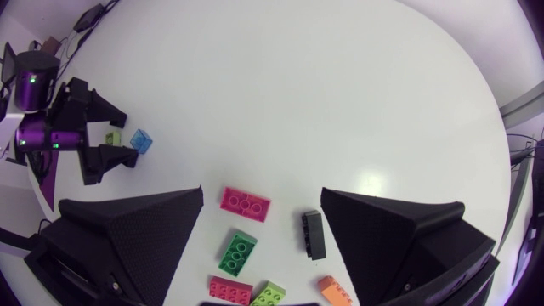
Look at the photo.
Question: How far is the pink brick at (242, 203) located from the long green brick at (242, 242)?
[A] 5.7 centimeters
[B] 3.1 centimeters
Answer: [A]

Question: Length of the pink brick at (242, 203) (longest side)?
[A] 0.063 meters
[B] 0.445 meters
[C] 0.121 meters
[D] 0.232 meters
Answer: [A]

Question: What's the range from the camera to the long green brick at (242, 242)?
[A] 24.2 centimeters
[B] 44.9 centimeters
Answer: [A]

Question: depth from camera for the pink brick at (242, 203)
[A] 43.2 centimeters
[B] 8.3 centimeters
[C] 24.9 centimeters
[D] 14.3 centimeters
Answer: [C]

